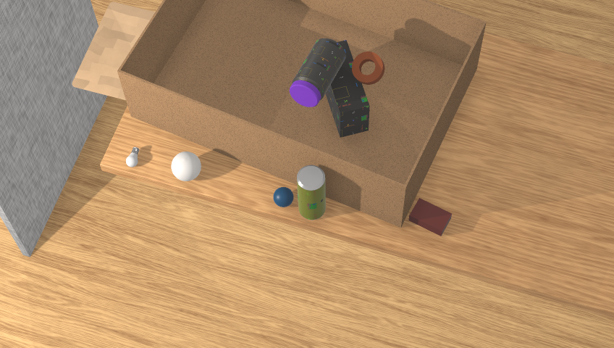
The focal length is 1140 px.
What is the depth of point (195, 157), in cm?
223.7
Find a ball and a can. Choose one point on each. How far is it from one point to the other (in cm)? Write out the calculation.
Ball: at (186, 166), depth ≈ 222.3 cm
Can: at (311, 192), depth ≈ 211.6 cm
Difference in the image plane ≈ 24.8 cm
Depth difference = 222.3 - 211.6 = 10.7 cm
Total distance = √(difference in the image plane² + depth difference²) = √(24.8² + 10.7²) = 27.0 cm
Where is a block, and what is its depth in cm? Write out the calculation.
Position in the image: (430, 217)
Edge pixels: (413, 208), (446, 225)
Apparent size = √((446 - 413)² + (225 - 208)²) = 37 px
True size ≈ 7.1 cm
Depth = focal length · true size / apparent size = 1140 · 7.1 / 37 = 218.8 cm
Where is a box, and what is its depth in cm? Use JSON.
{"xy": [348, 99], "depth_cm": 223.3}
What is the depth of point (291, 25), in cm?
243.6
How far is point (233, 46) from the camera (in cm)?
241.4
